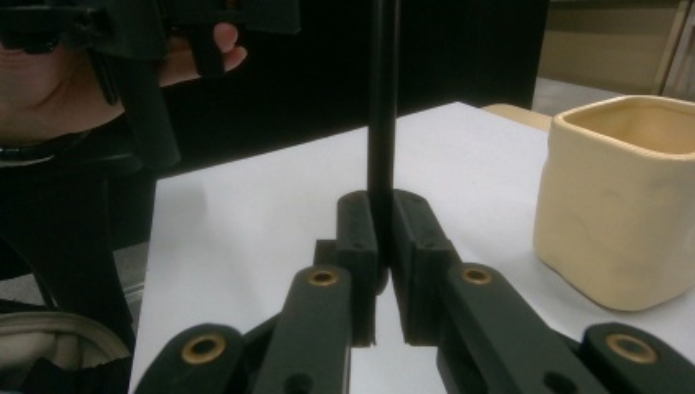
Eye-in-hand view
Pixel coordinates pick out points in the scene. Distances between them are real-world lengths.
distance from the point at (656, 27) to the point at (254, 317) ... 166 centimetres
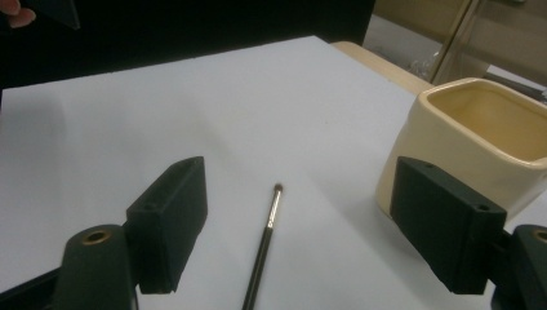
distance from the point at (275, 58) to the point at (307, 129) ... 19 centimetres
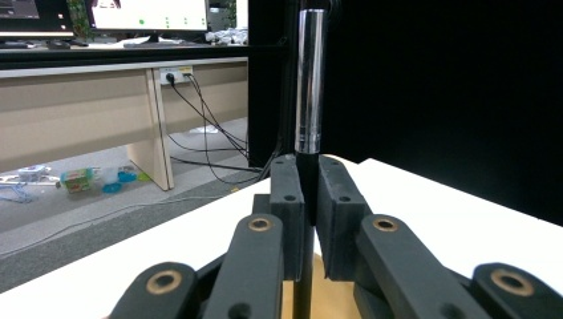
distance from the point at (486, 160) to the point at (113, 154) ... 213 centimetres
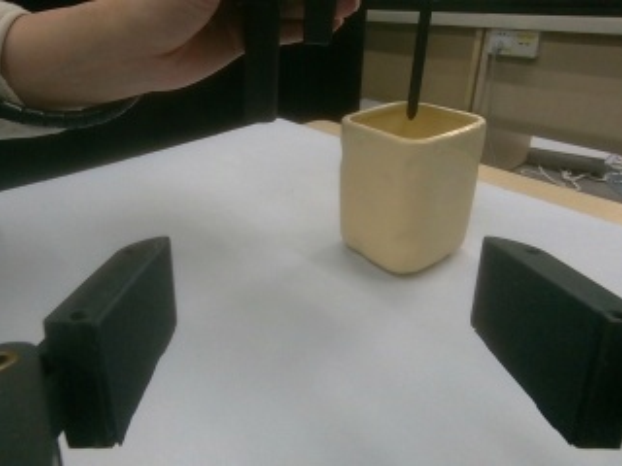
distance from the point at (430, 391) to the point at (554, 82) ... 152 centimetres
